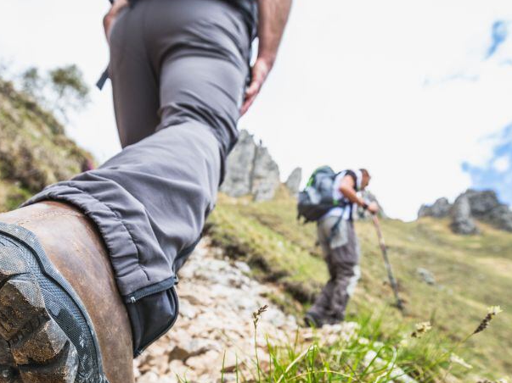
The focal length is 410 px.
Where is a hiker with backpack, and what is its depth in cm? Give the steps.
Position in the image: (336, 235)
Endpoints: (330, 323), (338, 173)
Size in the image = √((338 − 330)² + (323 − 173)²) = 150 px
Actual size ≈ 155.0 cm
Depth = focal length × actual size ÷ size in the image = 410 × 155.0 ÷ 150 = 423.7 cm
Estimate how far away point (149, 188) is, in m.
0.917
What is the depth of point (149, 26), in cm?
134.6
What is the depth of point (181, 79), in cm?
123.1
